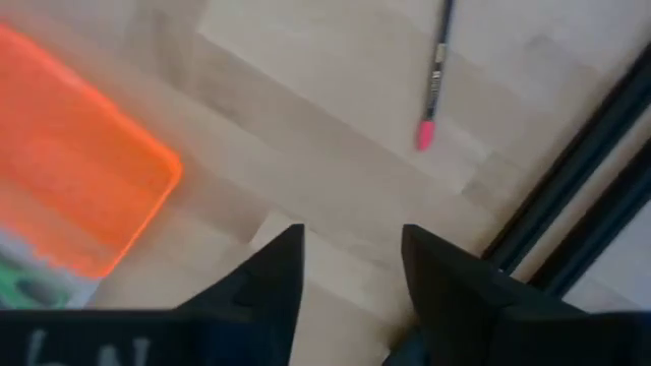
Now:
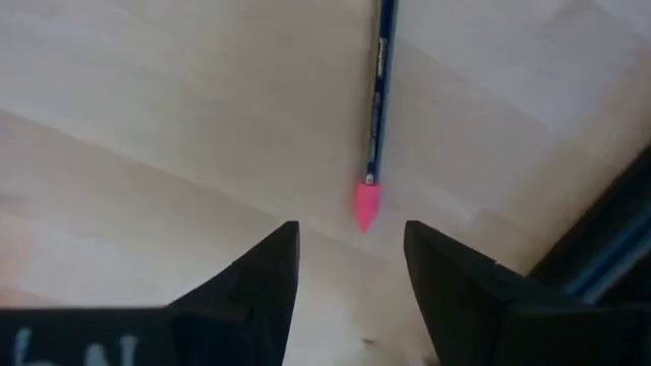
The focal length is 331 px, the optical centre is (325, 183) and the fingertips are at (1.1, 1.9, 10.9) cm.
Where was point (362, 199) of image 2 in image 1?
[423, 130]
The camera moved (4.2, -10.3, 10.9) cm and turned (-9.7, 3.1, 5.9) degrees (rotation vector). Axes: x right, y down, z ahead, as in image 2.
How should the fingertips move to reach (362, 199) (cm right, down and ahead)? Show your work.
Same point in image 1: (423, 130)
Lens distortion: small
With the camera's turn undone = (423, 130) rotated by (9.7, -3.1, -5.9) degrees = (399, 62)
Disparity in y = 62 - 199 = -137 px
Pixels from centre = 62 - 183 = -121 px
Depth = (focal length * move down - pixels from centre * move ahead) / disparity = (331 * (-10.3) - (-121) * 10.9) / (-137) = (-3409.3 - (-1318.9)) / (-137) = -2090.4 / (-137) = 15.3 cm
Right of the camera = (x - centre x) * depth / focal length = (362 - 325) * 15.3 / 331 = 1.7 cm
Down from the camera = (y - centre y) * depth / focal length = (199 - 183) * 15.3 / 331 = 0.7 cm
Offset = (right, down, depth) - fingertips = (1.7, 0.7, 15.3) - (1.1, 1.9, 10.9) = (0.6, -1.2, 4.4) cm
Is that point where the fingertips would close? no
